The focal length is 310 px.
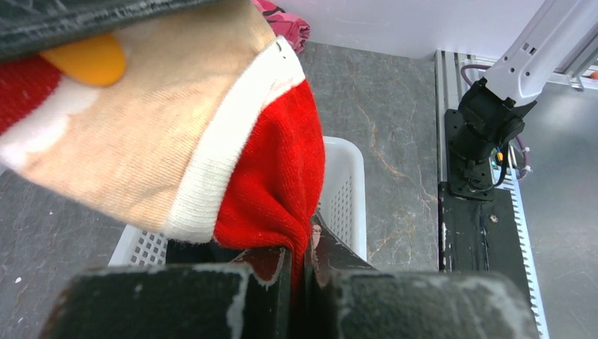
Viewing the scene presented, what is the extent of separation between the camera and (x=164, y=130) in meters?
0.081

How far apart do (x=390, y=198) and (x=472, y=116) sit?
17.2 cm

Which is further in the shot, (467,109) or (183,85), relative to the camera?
(467,109)

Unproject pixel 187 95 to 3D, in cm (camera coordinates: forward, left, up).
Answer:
(8.4, 3.2, 2.1)

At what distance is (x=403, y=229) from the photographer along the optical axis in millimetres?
458

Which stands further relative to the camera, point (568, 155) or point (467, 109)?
point (568, 155)

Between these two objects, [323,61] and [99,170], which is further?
[323,61]

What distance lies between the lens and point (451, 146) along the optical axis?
1.751 ft

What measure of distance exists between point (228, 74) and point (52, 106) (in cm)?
4.6

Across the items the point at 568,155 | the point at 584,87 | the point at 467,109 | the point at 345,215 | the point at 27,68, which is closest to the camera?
the point at 27,68

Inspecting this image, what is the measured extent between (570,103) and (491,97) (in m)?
0.361

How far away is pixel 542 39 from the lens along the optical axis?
0.350 metres

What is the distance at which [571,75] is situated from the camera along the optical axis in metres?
0.674

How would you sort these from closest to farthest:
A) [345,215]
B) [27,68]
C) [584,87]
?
[27,68] → [345,215] → [584,87]

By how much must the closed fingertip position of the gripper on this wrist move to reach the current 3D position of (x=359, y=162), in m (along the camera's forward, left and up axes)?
(0.247, -0.074, 0.029)

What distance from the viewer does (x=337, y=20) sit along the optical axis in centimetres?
72.1

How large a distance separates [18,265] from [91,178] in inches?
19.14

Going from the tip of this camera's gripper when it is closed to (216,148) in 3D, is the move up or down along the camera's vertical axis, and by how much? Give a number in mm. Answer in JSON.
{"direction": "up", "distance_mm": 24}

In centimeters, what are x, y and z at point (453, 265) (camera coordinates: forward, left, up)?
(42.9, -21.1, -13.4)

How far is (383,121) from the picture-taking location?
58.7 cm

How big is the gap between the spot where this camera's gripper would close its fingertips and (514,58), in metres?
0.389

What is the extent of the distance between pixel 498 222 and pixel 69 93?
538 mm

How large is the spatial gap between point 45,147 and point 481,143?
0.535 meters

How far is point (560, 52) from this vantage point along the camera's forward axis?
352 millimetres

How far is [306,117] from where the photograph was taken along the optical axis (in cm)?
10.1

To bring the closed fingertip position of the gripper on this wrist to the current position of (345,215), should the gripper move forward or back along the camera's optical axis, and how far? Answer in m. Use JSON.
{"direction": "forward", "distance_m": 0.237}

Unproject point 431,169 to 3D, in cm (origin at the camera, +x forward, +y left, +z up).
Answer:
(52.3, -21.9, 0.1)
